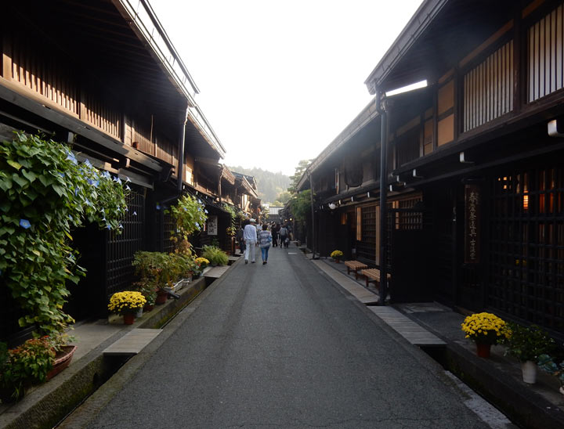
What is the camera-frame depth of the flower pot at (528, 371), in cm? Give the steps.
Opposite edges: (528, 360), (528, 384)
Physical size across the view ≈ 27.5 cm
Size in pixels = 384 − 360 = 24 px
Focal length ≈ 350 px
Depth = focal length × physical size / size in pixels = 350 × 27.5 / 24 = 401.0 cm
